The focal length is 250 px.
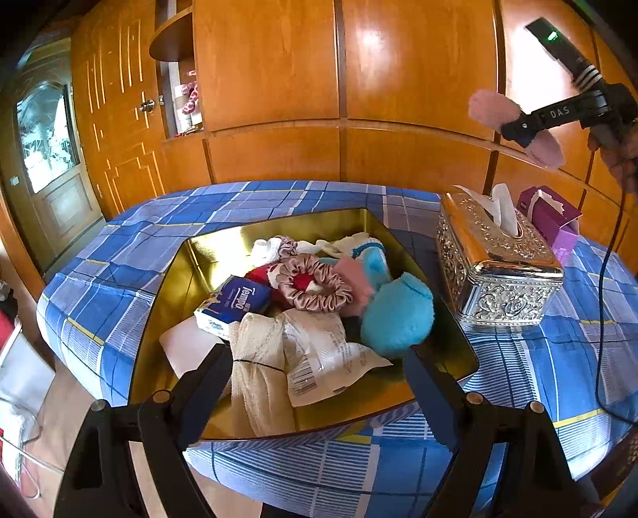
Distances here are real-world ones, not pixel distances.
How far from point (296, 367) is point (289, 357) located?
0.015 metres

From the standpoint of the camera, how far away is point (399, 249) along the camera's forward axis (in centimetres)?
26.6

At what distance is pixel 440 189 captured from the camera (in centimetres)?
53.4

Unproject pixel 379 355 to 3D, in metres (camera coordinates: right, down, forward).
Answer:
(0.052, 0.064, 0.193)

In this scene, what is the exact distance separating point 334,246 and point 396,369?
0.608 feet

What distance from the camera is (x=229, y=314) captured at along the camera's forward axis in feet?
0.694

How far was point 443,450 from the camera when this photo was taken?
5.60 inches

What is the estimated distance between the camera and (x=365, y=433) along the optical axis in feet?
0.539

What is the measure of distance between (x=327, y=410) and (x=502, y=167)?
65.6 cm

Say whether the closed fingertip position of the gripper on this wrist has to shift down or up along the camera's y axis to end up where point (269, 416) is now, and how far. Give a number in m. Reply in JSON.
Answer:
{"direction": "down", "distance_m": 0.056}

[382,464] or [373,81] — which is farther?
[373,81]

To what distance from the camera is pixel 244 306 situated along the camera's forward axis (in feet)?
0.740

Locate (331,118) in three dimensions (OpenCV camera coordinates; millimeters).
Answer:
(34, -373, 482)

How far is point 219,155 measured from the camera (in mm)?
594

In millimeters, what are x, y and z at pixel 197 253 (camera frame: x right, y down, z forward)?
(-178, -37, 333)

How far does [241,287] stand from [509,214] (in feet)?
0.956

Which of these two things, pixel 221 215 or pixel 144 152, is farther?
pixel 144 152

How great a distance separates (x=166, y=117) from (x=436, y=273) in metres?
1.370

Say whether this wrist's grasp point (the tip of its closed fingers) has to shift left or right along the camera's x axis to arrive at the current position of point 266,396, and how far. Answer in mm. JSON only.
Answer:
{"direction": "left", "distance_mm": 34}

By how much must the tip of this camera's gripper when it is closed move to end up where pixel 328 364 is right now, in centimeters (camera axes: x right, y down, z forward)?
(0.9, 2.9, 4.3)

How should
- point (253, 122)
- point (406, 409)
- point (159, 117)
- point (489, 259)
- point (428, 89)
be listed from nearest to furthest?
point (406, 409) → point (489, 259) → point (428, 89) → point (253, 122) → point (159, 117)

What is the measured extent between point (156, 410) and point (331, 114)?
0.599m

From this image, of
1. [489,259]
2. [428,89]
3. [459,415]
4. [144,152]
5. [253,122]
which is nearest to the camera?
[459,415]

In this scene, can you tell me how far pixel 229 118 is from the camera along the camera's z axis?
1.689ft

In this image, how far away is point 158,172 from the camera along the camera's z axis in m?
1.046

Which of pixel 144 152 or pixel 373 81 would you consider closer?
pixel 373 81

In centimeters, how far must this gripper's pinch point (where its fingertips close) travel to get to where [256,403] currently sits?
6.6
